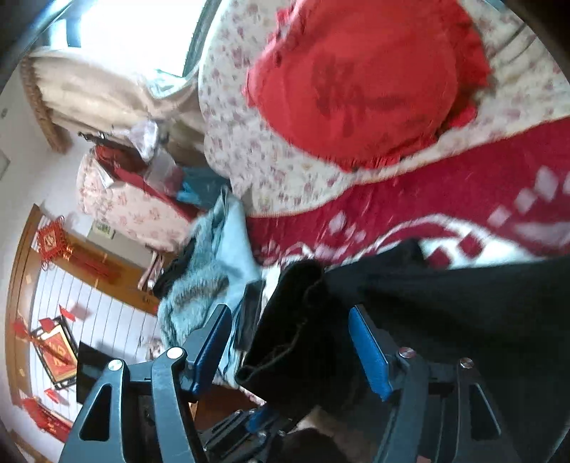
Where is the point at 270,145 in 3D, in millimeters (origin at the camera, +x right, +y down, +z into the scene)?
(-45, -298, 560)

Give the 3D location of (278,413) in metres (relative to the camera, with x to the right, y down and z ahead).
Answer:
(-0.006, 0.114, 0.126)

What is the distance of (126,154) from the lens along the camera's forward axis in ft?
3.068

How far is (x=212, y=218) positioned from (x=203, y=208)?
1.486ft

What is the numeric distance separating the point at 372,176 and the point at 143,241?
1.641 m

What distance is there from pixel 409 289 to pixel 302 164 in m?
0.481

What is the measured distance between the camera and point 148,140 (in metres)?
0.898

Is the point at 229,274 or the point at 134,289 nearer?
the point at 229,274

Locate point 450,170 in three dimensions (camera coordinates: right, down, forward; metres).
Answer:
(0.167, -0.084, 0.167)

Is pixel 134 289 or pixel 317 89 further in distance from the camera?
pixel 134 289

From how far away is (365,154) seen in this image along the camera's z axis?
322 mm

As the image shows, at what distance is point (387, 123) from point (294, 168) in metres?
0.338

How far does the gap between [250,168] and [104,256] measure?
160.3cm

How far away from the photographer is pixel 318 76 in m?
0.232

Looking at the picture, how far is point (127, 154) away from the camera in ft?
3.072

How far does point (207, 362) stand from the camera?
0.260ft

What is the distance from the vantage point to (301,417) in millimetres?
126

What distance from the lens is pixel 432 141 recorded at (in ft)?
0.785

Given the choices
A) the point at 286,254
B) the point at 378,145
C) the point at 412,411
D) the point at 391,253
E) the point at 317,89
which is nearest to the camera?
the point at 412,411

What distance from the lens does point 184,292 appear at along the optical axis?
502 millimetres

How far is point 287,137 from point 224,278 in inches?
14.01

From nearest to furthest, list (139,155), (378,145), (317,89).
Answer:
(317,89)
(378,145)
(139,155)

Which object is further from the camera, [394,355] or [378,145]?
[378,145]
